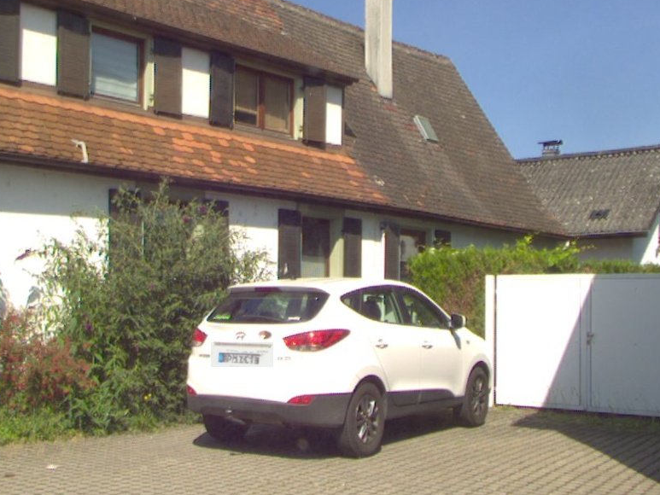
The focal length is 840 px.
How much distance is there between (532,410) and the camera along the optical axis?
12067 millimetres

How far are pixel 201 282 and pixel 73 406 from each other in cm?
228

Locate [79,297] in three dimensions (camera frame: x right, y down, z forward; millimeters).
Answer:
(-2868, 547, 9335)

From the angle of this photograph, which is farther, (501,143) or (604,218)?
(604,218)

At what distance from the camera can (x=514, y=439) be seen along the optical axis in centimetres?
921

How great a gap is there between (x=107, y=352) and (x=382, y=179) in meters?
7.71

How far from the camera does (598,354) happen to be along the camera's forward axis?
11672 mm

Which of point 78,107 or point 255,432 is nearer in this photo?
point 255,432

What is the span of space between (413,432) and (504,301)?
355cm

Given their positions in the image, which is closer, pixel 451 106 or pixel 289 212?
pixel 289 212

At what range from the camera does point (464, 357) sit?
9.74 meters

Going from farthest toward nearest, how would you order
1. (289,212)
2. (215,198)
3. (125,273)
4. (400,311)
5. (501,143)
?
1. (501,143)
2. (289,212)
3. (215,198)
4. (125,273)
5. (400,311)

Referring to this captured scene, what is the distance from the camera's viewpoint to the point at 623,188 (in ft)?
83.8

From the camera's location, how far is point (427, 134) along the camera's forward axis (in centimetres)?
1879

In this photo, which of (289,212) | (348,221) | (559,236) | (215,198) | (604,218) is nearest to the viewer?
(215,198)

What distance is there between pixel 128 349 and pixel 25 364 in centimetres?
137

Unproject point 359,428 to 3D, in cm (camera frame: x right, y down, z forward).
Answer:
(26, 160, 777)

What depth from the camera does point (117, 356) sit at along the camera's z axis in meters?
9.45

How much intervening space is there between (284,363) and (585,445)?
3.50 m

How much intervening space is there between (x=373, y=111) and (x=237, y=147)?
507 centimetres

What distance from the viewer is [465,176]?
62.0 feet

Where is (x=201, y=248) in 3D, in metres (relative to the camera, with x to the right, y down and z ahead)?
(-1.60, 0.01, 10.27)

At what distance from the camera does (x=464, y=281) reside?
492 inches
